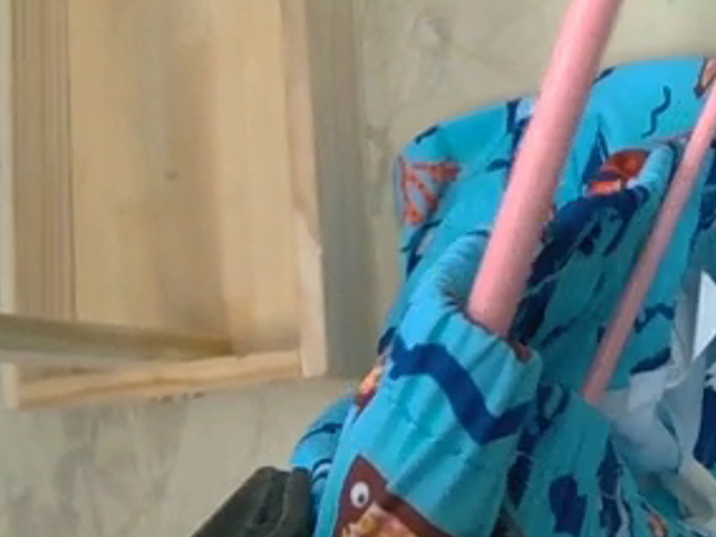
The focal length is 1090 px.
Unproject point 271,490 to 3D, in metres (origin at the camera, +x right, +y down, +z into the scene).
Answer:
(-0.010, 0.027, 0.131)

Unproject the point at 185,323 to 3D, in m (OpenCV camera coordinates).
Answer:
(-0.101, 0.034, 0.653)

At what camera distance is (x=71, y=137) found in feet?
2.361

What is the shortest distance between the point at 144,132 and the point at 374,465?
1.991 ft

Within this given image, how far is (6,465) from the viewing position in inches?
28.79

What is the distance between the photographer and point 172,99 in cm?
67.9

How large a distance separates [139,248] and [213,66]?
119 mm

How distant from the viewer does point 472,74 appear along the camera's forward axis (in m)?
0.574

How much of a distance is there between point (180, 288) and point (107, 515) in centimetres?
15.1

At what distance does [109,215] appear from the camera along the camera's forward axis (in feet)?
2.281

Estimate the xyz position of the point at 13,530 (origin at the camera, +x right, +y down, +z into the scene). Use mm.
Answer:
(-225, 173, 721)

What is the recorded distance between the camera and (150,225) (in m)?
0.677

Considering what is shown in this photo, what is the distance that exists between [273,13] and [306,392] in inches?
8.71

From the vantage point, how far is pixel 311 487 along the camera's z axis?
13.2cm

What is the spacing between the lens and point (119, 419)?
0.679 m

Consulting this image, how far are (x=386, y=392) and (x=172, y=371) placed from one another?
495 mm

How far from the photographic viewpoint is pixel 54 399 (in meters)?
0.644
